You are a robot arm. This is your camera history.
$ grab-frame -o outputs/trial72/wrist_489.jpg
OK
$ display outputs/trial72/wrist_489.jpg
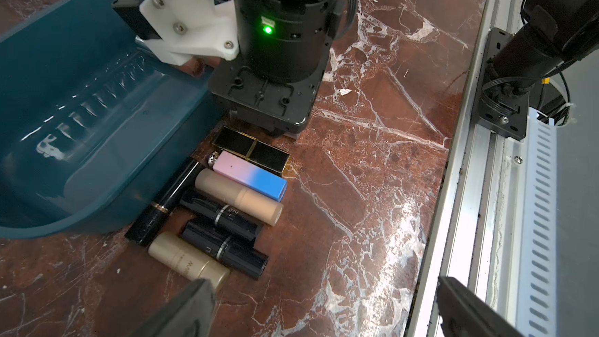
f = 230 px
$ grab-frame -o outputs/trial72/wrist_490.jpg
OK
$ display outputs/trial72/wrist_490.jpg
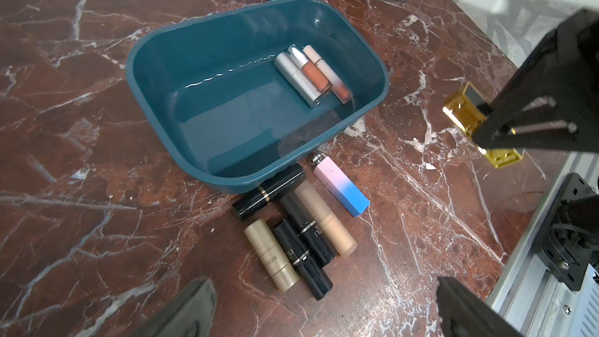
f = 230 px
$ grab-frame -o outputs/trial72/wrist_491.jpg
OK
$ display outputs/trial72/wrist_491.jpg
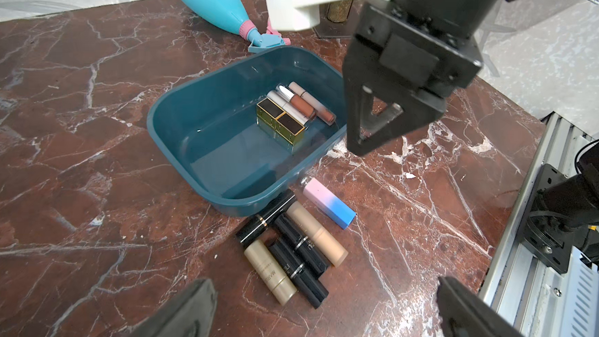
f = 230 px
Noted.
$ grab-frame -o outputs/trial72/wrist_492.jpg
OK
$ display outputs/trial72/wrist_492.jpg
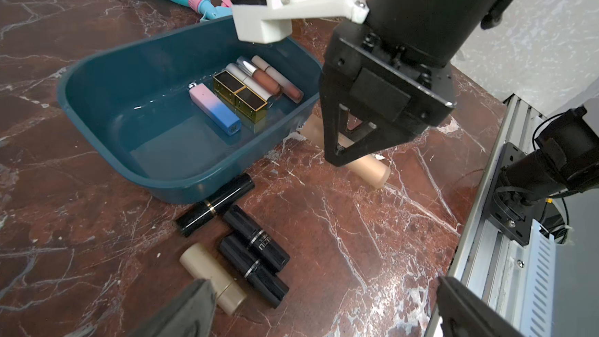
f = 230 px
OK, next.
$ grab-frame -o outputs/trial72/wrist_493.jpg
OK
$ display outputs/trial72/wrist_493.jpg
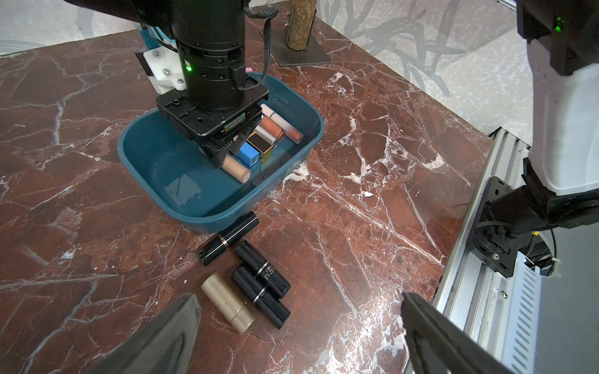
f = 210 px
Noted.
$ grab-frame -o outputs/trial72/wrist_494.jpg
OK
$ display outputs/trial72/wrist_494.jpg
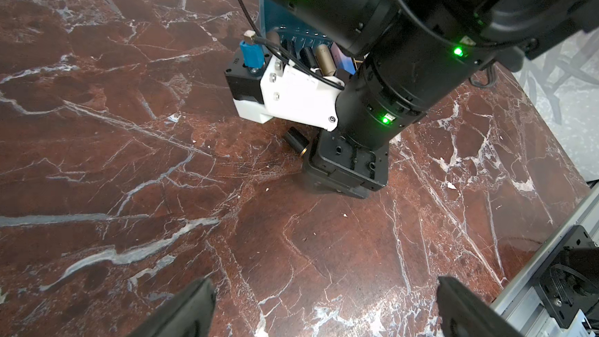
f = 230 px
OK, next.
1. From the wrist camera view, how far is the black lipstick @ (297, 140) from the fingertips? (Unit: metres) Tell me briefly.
Around 0.196 m to the black lipstick @ (297, 140).
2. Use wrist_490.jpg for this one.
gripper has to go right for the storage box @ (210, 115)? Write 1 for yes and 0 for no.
0
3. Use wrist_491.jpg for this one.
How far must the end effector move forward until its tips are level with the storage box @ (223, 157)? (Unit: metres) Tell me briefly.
Around 0.209 m forward.
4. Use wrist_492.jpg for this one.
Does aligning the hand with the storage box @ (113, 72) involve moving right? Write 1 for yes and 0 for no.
0
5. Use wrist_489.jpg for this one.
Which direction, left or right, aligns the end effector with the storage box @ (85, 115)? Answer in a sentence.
That's left.
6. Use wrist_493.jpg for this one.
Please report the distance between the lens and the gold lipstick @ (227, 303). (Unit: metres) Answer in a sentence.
It's 0.220 m away.
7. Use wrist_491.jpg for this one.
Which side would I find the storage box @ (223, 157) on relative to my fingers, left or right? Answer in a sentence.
I'd say left.
